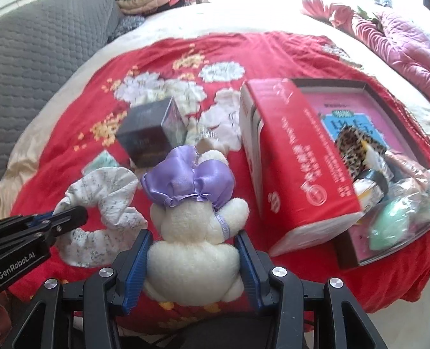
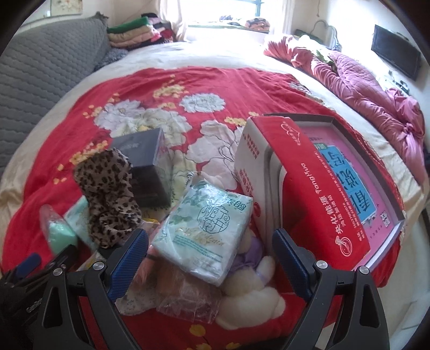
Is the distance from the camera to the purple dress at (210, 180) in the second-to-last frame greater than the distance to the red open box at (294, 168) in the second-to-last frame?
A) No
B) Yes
A

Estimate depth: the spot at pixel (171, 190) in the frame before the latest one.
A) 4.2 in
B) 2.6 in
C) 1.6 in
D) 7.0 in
A

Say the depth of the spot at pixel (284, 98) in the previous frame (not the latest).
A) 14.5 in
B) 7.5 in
B

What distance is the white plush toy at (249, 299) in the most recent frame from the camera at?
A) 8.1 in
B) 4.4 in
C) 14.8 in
B

